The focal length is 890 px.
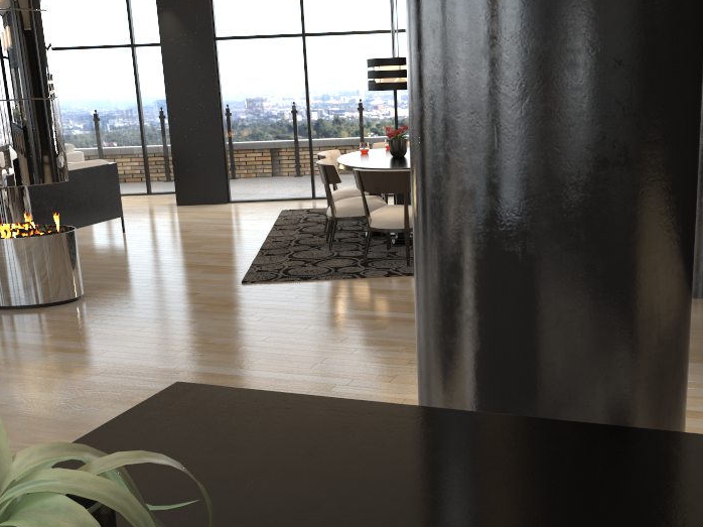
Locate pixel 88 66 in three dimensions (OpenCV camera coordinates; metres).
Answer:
(-3.60, -2.69, 12.49)

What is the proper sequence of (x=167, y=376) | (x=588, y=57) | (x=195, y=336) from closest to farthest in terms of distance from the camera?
1. (x=588, y=57)
2. (x=167, y=376)
3. (x=195, y=336)

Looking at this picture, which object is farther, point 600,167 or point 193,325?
point 193,325

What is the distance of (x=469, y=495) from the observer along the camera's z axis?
1.10 metres

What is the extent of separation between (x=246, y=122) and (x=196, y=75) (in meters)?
0.82

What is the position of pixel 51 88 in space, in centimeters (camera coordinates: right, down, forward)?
(-211, -123, 645)

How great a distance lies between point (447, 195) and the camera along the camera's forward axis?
2.31 metres

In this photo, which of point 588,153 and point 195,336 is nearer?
point 588,153

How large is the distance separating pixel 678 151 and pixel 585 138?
0.33m

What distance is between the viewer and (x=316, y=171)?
11518 mm

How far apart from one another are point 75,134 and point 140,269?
5621 millimetres

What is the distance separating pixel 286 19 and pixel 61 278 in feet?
18.5

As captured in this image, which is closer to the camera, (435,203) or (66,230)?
(435,203)

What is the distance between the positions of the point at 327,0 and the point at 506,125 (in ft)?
30.7

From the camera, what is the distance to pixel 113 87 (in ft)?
41.2

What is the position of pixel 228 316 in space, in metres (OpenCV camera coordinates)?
(-0.84, 0.37, 6.10)

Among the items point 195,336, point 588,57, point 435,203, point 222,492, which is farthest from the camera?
point 195,336

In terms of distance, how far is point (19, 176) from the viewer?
21.0 feet

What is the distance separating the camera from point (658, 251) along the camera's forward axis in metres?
2.38

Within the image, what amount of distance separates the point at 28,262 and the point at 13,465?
6060 mm

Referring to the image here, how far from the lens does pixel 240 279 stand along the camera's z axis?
721 centimetres

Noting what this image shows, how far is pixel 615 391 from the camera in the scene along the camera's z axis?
94.5 inches

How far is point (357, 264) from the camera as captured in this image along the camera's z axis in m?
7.48
